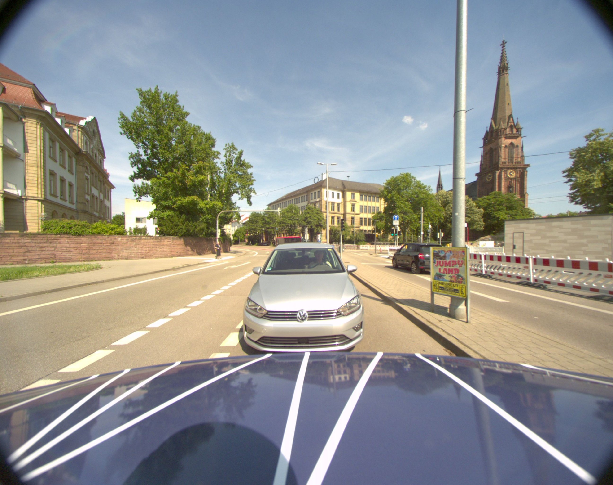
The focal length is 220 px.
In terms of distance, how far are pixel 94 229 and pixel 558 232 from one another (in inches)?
1248

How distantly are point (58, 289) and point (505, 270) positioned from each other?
2179 cm

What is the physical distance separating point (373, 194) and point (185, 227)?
67313 mm

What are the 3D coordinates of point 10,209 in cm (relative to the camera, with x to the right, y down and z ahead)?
(-3023, -359, 2193)

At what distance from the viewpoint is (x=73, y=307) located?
20.1 feet

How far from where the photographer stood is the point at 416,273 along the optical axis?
11.6 m

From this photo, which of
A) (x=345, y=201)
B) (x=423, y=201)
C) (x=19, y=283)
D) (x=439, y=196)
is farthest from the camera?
(x=345, y=201)

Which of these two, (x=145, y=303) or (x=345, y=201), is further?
(x=345, y=201)

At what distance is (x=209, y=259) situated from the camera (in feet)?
76.4

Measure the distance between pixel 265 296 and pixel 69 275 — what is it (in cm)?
1365

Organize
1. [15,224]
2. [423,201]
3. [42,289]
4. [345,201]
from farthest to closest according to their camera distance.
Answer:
1. [345,201]
2. [423,201]
3. [15,224]
4. [42,289]

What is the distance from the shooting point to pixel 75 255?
16797 mm

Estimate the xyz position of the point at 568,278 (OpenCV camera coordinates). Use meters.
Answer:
(13.13, 1.68, 10.82)

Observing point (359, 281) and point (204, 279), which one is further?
point (204, 279)

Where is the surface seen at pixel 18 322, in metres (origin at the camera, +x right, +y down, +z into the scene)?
(-6.75, 1.80, 5.03)

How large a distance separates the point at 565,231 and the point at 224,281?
17.1m

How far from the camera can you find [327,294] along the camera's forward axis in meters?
3.15

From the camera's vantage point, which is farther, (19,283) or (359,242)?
(359,242)

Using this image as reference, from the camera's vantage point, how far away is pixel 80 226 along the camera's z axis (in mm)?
17238

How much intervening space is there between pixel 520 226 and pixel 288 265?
14.7 meters

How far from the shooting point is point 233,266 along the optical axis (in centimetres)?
1648

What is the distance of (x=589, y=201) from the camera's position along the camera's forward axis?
3586cm

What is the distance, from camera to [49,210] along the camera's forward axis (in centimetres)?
2434
